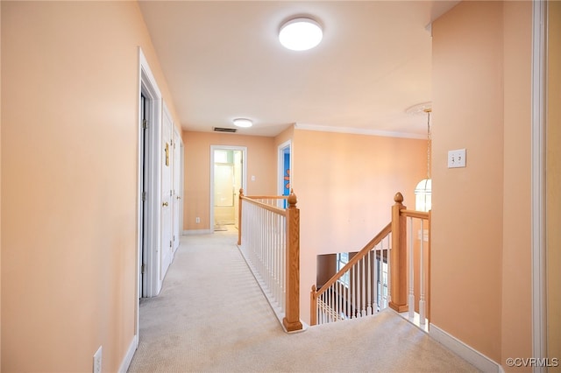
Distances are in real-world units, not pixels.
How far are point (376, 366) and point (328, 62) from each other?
7.94 feet

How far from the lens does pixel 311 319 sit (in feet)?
11.5

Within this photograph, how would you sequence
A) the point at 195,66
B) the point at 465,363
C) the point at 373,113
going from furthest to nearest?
the point at 373,113
the point at 195,66
the point at 465,363

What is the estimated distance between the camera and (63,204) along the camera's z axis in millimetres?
789

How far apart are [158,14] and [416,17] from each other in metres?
1.80

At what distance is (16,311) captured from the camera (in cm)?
60

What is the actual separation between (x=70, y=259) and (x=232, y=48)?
1.91 metres

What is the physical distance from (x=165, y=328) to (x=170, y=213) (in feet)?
5.67

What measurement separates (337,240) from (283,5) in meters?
4.27

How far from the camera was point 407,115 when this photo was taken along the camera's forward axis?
13.0 ft

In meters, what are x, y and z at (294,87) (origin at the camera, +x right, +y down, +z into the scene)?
(0.18, -1.20, 2.89)

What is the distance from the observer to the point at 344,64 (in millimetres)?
2311

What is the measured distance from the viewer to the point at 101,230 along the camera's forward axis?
107 cm

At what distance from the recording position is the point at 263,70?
2.44 m

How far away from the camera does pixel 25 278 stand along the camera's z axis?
2.06ft

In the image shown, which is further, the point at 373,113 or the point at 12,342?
the point at 373,113

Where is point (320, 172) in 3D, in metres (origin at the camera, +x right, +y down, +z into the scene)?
(0.81, -0.29, 4.82)

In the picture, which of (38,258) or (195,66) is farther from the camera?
(195,66)

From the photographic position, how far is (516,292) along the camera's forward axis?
1230 millimetres

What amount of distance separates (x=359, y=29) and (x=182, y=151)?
437 cm

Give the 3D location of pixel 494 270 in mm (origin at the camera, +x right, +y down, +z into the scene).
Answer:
(1218, 476, 1354)

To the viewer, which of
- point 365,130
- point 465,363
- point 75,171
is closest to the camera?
point 75,171

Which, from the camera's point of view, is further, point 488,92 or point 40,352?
point 488,92
